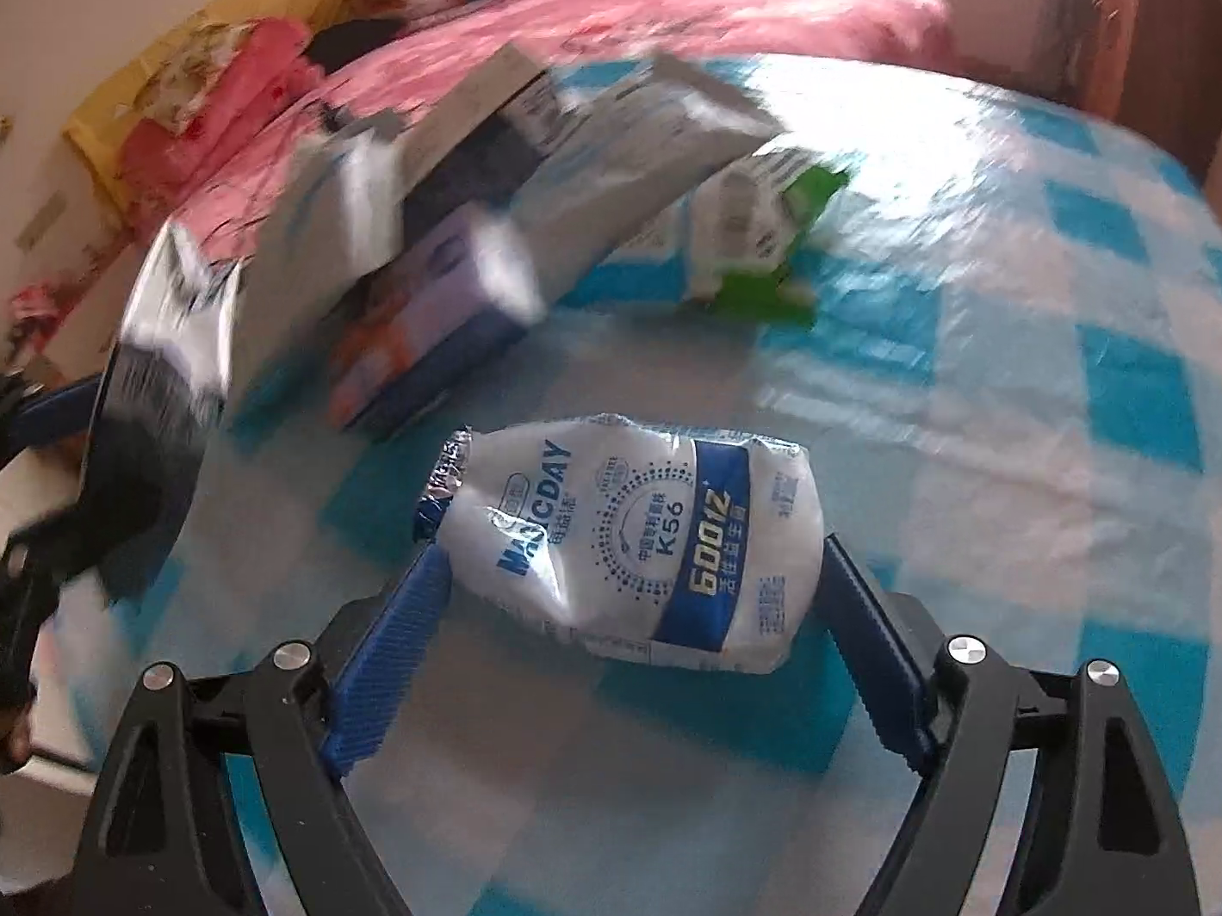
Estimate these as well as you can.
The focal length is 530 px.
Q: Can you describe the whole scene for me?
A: A gripper with blue pads is positioned around a white and blue package lying on a shiny checked tablecloth. Several other boxes and packets are grouped behind it, and another gripper is partly visible at the left. Pink fabric and a yellow item can be seen in the background.
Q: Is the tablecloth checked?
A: Yes, it is.
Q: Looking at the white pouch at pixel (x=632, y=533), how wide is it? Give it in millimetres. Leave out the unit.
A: 50
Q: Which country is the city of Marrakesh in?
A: Morocco
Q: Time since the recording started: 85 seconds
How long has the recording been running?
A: The recording has been running for 85 seconds.
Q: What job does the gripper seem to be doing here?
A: Picking up or moving a small packaged item
